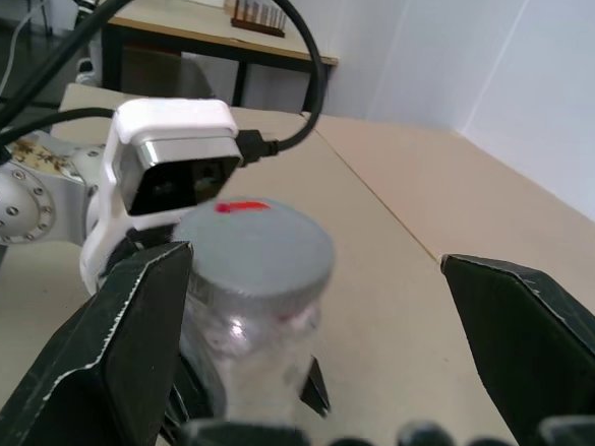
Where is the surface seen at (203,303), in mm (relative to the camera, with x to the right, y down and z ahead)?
(-26, 23, 113)

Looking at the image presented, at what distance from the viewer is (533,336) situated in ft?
0.227

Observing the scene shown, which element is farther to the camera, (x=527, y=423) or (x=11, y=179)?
(x=11, y=179)

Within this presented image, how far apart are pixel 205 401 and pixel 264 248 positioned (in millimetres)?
56

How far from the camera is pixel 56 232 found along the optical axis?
231 millimetres

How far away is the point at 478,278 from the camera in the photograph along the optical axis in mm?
86

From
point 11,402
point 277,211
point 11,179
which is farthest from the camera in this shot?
point 11,179

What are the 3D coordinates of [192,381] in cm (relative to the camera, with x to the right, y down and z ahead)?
(-3.4, 5.2, 13.1)

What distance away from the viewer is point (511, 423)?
0.249 feet

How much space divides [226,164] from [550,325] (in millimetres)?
124

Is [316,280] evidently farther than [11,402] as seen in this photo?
Yes

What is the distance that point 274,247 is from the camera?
0.118 m

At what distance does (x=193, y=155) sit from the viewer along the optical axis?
5.69 inches

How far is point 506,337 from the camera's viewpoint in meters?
0.077

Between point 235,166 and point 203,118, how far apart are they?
2.4 centimetres

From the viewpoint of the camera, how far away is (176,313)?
0.087 m

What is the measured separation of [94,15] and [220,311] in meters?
0.123

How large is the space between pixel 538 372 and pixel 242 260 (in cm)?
7.2

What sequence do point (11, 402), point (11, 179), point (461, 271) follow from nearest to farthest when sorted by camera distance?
point (11, 402) < point (461, 271) < point (11, 179)

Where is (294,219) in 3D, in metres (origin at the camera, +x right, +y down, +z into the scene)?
(-0.001, -0.001, 0.136)

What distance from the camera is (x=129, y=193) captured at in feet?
0.493

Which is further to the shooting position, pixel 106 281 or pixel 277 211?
pixel 277 211

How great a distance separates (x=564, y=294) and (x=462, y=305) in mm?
26
